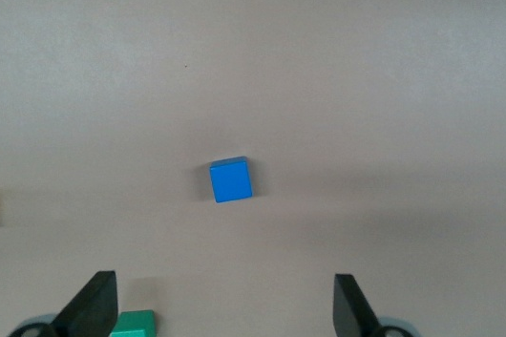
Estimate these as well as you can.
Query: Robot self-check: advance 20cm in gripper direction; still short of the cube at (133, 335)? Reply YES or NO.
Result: YES
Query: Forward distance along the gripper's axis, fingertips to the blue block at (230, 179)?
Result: about 32.9cm
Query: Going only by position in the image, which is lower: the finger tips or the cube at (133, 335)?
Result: the cube at (133, 335)
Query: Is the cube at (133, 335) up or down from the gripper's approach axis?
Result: down
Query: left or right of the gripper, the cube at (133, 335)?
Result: left
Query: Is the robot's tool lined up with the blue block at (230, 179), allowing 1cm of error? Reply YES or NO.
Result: NO
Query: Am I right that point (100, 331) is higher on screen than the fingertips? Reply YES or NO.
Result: NO
